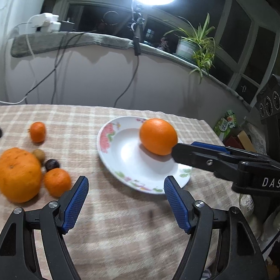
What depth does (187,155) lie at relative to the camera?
0.114 m

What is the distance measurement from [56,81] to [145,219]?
1.604 ft

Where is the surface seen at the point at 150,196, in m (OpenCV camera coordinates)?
(0.017, 0.087, 0.192)

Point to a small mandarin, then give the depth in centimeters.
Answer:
(57, 182), 13.2 centimeters

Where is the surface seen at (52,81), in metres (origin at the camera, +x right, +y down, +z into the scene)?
(-0.307, -0.213, 0.363)

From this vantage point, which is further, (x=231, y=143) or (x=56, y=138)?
(x=231, y=143)

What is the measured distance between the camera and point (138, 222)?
156mm

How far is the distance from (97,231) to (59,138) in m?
0.179

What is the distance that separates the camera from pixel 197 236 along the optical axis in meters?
0.047

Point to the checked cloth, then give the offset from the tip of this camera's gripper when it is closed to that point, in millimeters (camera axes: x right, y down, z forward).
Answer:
(120, 226), offset (-9, 75, 15)

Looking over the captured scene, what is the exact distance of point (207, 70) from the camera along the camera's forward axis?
1.239 ft

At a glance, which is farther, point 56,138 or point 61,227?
point 56,138

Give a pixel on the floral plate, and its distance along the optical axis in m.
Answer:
[107,148], 0.209 m

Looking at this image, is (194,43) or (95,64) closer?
(95,64)

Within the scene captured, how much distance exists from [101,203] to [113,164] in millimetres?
60

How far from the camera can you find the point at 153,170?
23.2cm

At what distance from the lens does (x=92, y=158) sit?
0.697ft

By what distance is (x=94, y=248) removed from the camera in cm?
11.1

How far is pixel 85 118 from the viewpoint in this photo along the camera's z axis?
11.11 inches

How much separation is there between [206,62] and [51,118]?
0.505m
